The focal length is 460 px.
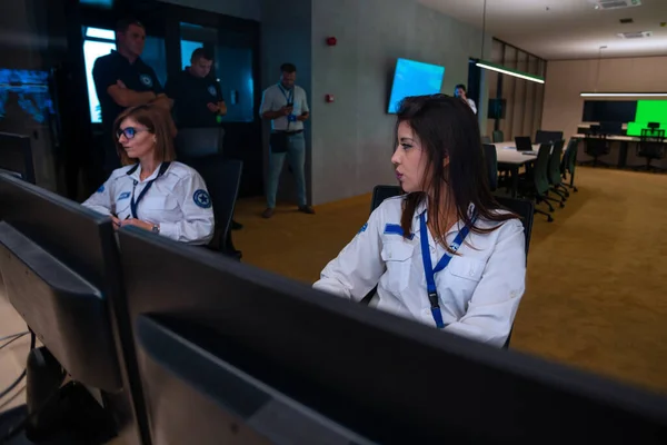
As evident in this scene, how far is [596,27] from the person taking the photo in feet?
26.3

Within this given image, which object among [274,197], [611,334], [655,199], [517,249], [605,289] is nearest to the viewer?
[517,249]

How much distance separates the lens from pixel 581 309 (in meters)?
2.91

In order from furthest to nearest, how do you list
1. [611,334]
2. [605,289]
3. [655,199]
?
[655,199], [605,289], [611,334]

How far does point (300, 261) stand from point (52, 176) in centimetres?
232

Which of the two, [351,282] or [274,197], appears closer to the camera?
[351,282]

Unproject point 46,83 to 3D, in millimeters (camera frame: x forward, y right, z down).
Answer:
(3877, -2396, -1154)

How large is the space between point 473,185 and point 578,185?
7.59 meters

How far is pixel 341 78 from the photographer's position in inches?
225

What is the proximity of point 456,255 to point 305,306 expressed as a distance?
0.90 m

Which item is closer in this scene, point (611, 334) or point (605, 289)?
point (611, 334)

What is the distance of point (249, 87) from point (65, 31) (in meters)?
2.15

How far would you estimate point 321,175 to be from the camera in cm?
573

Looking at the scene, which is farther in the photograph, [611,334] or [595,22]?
[595,22]

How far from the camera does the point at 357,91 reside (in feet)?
19.7

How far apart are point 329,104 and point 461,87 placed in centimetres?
189

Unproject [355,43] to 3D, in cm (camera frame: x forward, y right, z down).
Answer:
(582, 27, -223)

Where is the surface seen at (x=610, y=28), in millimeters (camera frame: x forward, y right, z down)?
(8102, 4833, -3380)

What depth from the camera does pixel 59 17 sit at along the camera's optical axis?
3.88 meters

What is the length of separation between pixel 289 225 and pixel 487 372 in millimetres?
4471

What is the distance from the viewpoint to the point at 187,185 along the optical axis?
192 cm

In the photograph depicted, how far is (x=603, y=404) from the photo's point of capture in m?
0.25

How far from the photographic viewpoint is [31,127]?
12.6 ft
